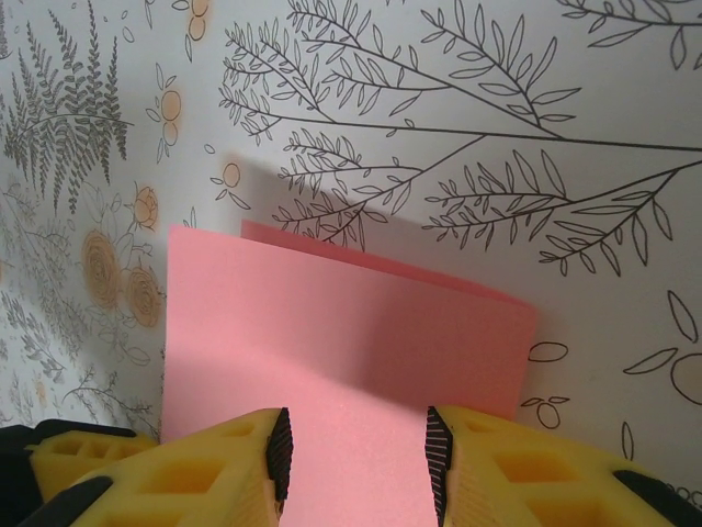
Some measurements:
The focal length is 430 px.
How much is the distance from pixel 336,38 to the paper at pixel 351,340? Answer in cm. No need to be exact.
My estimate is 8 centimetres.
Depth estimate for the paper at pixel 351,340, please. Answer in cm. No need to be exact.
Its depth is about 12 centimetres.
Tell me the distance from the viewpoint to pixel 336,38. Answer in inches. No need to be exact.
The camera is 4 inches from pixel 336,38.
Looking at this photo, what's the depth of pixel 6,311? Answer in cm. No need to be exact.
I'd say 31 centimetres.
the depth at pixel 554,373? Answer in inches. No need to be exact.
It's about 4 inches away.
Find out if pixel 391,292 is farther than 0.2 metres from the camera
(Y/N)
N.
